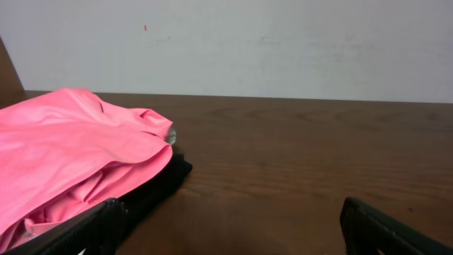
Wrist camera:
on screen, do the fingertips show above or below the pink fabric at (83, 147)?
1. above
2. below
2.
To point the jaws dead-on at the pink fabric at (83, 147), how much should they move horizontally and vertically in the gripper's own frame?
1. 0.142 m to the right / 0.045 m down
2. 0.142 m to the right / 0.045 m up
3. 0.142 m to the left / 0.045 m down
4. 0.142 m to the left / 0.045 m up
3.
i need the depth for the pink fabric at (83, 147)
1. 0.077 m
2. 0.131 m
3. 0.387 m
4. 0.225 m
4.
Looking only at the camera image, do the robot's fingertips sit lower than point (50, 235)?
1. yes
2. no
2.
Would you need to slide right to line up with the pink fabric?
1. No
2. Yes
1.
